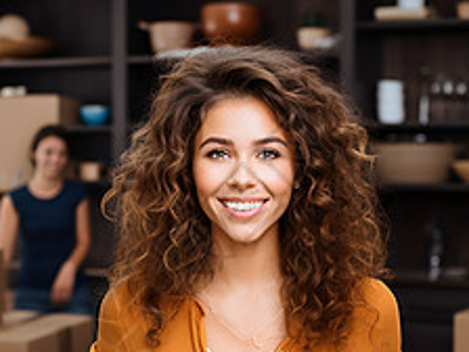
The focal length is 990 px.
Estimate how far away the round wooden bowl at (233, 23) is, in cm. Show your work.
Edge pixels: (199, 23), (260, 23)
True size: about 26.7 cm
Size in pixels = 260 - 199 = 61 px
Distance from the camera = focal length * true size / size in pixels = 990 * 26.7 / 61 = 433.3 cm
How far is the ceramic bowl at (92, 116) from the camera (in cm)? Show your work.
Edge pixels: (79, 115), (110, 115)
True size: about 14.4 cm
Size in pixels = 110 - 79 = 31 px
Distance from the camera = focal length * true size / size in pixels = 990 * 14.4 / 31 = 459.9 cm
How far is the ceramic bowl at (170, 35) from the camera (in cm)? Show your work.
Edge pixels: (140, 29), (196, 27)
True size: about 25.0 cm
Size in pixels = sqrt((196 - 140)^2 + (29 - 27)^2) = 56 px
Distance from the camera = focal length * true size / size in pixels = 990 * 25.0 / 56 = 442.0 cm
